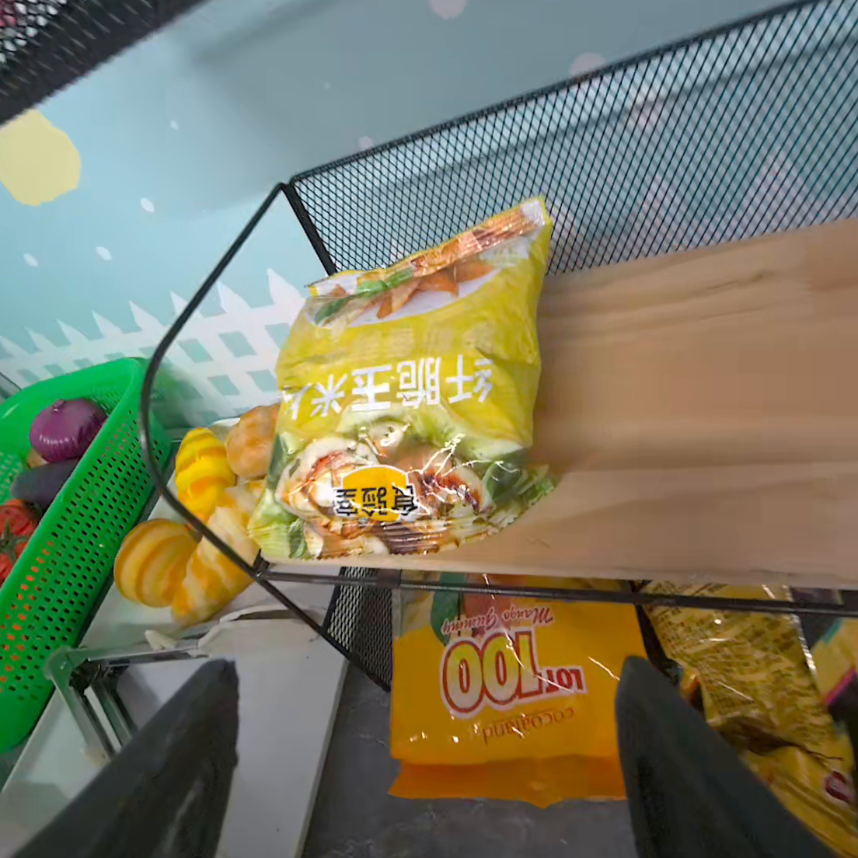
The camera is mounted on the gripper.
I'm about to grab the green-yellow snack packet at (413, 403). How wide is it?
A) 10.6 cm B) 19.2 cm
A
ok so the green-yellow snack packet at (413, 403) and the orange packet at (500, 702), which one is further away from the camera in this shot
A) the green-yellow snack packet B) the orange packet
B
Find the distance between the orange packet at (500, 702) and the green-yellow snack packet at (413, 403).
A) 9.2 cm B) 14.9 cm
B
